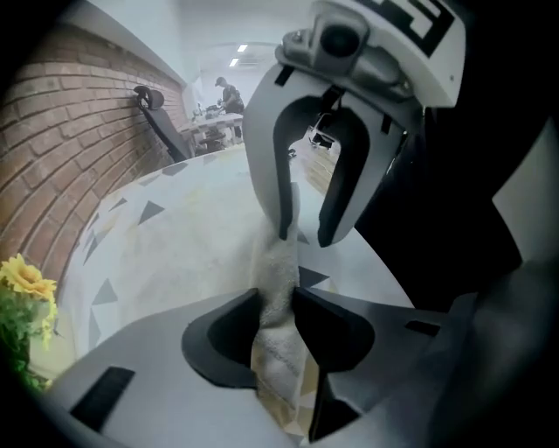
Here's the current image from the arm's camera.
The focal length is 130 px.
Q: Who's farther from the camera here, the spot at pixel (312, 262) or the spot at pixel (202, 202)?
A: The spot at pixel (202, 202) is the farther one.
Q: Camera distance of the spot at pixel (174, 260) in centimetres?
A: About 13.6cm from the camera.
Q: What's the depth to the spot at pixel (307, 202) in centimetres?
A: Approximately 20.4cm.
